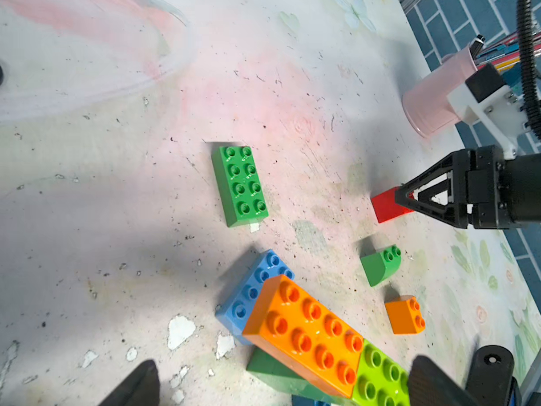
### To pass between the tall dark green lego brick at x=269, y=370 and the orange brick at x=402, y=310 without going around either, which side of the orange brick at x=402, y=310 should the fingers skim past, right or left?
Left.

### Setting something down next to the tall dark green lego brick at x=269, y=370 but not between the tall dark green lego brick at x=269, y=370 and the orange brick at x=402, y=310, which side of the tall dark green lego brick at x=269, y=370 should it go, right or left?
Left.

